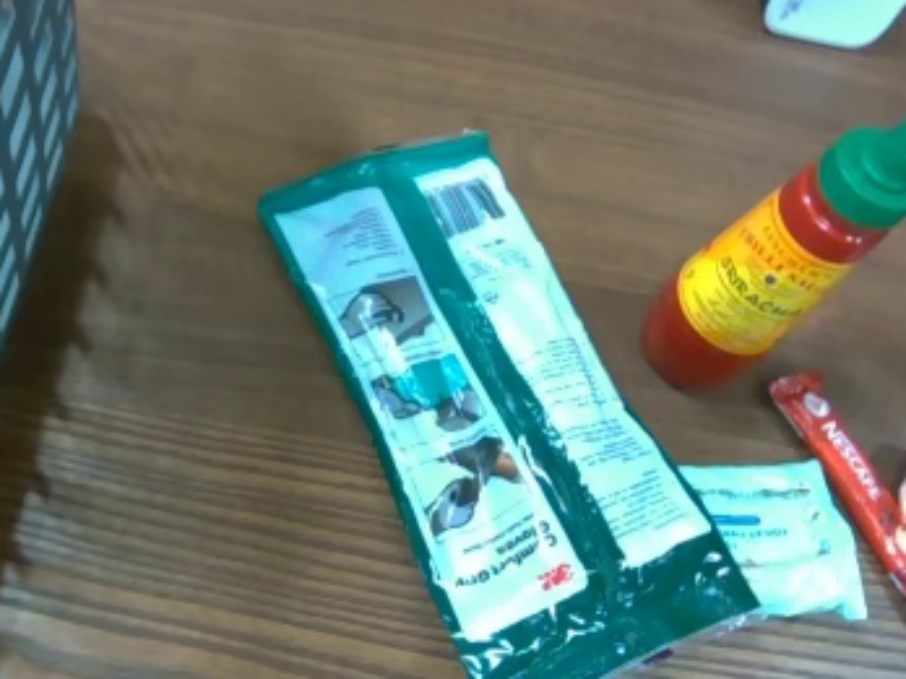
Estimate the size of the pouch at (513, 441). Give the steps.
Physical size ≈ 29.4 cm
Opposite edges: (371, 153), (626, 669)
Apparent size = √((626 − 371)² + (669 − 153)²) = 576 px
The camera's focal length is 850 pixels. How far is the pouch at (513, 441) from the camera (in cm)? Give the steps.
Distance = focal length × physical size / apparent size = 850 × 29.4 / 576 = 43.4 cm
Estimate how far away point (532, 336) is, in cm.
42.5
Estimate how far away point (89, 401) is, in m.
0.397
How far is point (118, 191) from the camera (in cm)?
44.1
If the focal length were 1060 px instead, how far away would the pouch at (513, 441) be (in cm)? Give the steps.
Distance = focal length × physical size / apparent size = 1060 × 29.4 / 576 = 54.1 cm
